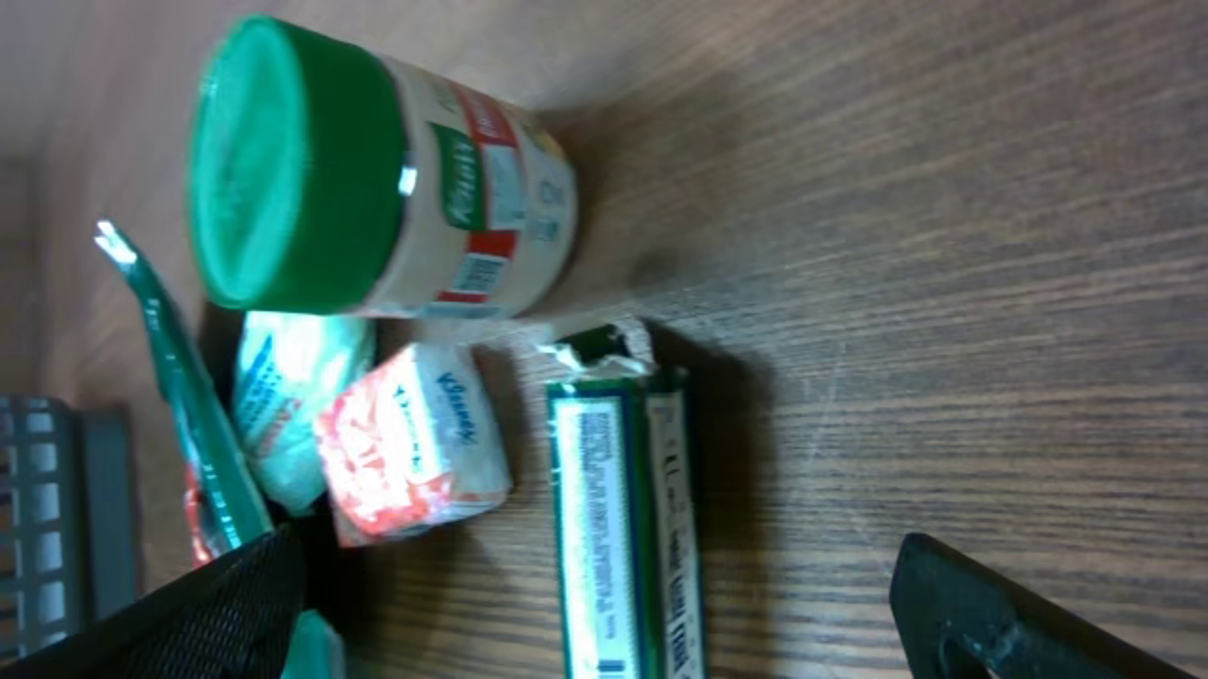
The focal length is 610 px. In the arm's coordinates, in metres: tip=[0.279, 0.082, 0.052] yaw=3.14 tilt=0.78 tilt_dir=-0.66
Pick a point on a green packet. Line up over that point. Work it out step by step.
Green packet: at (618, 412)
Where the gripper would land: (769, 487)
Offset right in the picture ~ -0.021 m
Offset up in the picture ~ 0.019 m
Picture right, in the arm's axes = (cos(yaw), sin(yaw)) = (cos(3.14), sin(3.14)) = (-1.000, 0.002)
Picture up, in the arm's axes = (-sin(yaw), cos(yaw)) = (-0.002, -1.000)
Move = offset right * picture right + offset up * picture up = -0.021 * (-1.000, 0.002) + 0.019 * (-0.002, -1.000) = (0.021, -0.019) m
Target = tip + move = (0.279, 0.082) + (0.021, -0.019) = (0.300, 0.063) m
Length of the move = sqrt(0.021**2 + (-0.019)**2) = 0.028 m
Lined up to begin with (within 0.02 m)? 0.028 >= 0.02, so no
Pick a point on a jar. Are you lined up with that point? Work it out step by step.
Jar: at (384, 198)
Where the gripper would land: (769, 487)
Offset right in the picture ~ -0.058 m
Offset up in the picture ~ 0.065 m
Picture right, in the arm's axes = (cos(yaw), sin(yaw)) = (cos(3.14), sin(3.14)) = (-1.000, 0.002)
Picture up, in the arm's axes = (-sin(yaw), cos(yaw)) = (-0.002, -1.000)
Move = offset right * picture right + offset up * picture up = -0.058 * (-1.000, 0.002) + 0.065 * (-0.002, -1.000) = (0.058, -0.065) m
Target = tip + move = (0.279, 0.082) + (0.058, -0.065) = (0.337, 0.017) m
Length of the move = sqrt(0.058**2 + (-0.065)**2) = 0.087 m
Lined up (within 0.02 m)? 0.087 >= 0.02, so no
